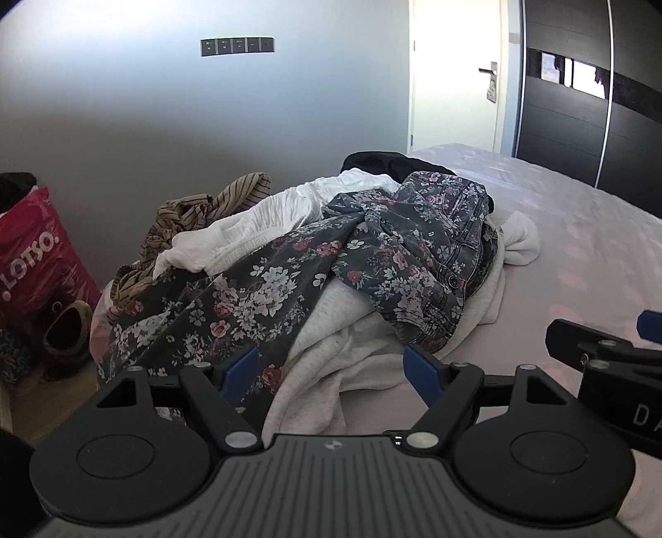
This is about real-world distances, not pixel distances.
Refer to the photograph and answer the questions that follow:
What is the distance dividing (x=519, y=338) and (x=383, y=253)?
0.802 feet

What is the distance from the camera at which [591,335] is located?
100 millimetres

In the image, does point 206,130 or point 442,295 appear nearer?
point 442,295

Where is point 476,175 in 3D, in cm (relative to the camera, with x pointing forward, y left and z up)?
(99.3, -52.8, 37.7)

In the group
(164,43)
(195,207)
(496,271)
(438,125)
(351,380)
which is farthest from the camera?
(438,125)

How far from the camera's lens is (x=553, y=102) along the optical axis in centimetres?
158.8

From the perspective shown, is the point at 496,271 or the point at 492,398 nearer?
the point at 492,398

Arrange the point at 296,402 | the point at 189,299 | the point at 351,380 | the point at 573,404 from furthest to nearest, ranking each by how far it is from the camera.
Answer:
1. the point at 189,299
2. the point at 351,380
3. the point at 296,402
4. the point at 573,404

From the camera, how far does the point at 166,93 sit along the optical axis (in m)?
1.038

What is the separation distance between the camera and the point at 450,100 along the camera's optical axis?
2111 mm

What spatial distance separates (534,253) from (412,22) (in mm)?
2534

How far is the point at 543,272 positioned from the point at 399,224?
34.6 cm

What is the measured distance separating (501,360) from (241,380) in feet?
1.130

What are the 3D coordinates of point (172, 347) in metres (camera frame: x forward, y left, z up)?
(0.280, 0.158, -0.067)

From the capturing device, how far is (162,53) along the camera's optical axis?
92.4 centimetres

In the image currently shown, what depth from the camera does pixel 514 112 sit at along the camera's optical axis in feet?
5.966

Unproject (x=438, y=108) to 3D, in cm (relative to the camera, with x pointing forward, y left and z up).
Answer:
(221.4, -91.4, 143.6)

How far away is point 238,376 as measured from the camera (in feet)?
0.401

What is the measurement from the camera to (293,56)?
54.22 inches

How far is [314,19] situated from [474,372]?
196.7 centimetres

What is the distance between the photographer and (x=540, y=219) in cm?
69.7

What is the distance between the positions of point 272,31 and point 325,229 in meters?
1.525

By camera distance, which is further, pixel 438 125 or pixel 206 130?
pixel 438 125
